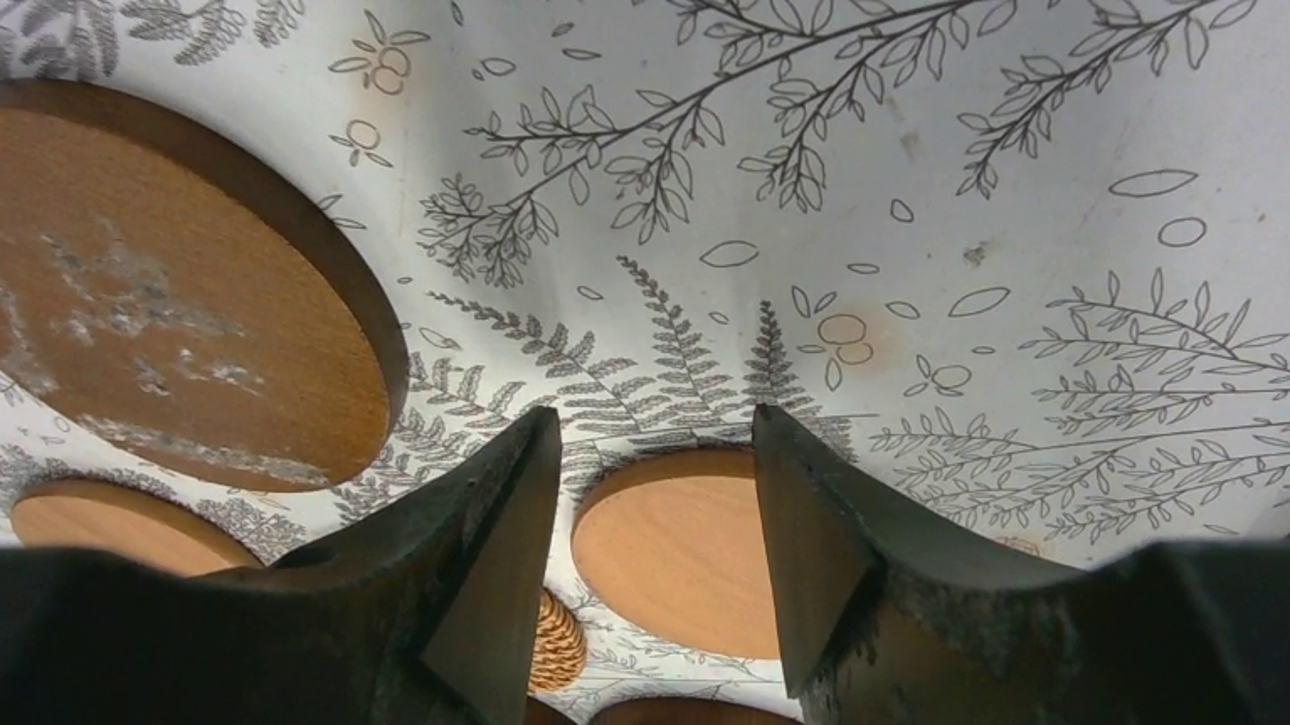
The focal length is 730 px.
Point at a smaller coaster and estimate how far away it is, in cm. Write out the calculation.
Location: (79, 513)
Edge pixels: (15, 504), (247, 548)
Span in the image = sqrt((247 - 15)**2 + (548 - 504)**2) = 236 px
Real span ~ 7.3 cm
Depth = focal length * real span / span in the image = 730 * 7.3 / 236 = 22.6 cm
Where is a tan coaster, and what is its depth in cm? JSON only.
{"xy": [160, 288], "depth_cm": 14.7}
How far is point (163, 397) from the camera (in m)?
0.173
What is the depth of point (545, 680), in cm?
26.0
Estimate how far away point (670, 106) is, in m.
0.115
